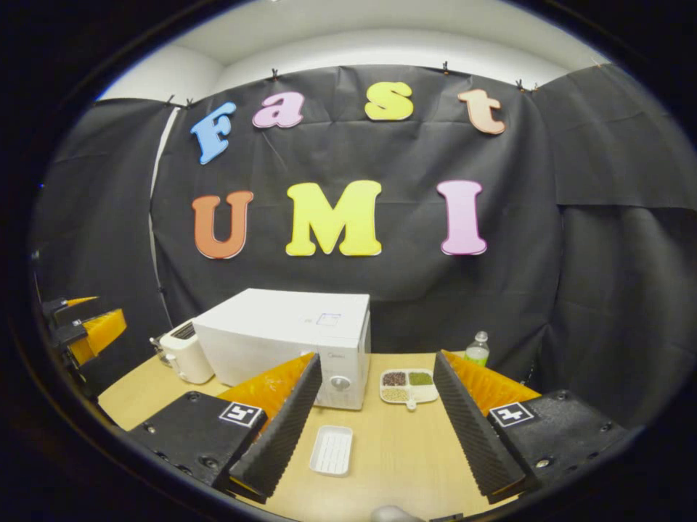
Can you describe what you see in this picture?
A two-jawed gripper reaches over a wooden table holding a white microwave, a white toaster, a small white tray, a divided dish of food and a bottle, with colourful letters on a black curtain behind.
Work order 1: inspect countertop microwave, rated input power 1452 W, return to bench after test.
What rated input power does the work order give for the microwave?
1452 W
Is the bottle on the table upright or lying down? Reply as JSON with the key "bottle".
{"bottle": "upright"}
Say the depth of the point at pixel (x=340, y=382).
409mm
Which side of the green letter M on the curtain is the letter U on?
The M is yellow, not green, and the U is to its left.
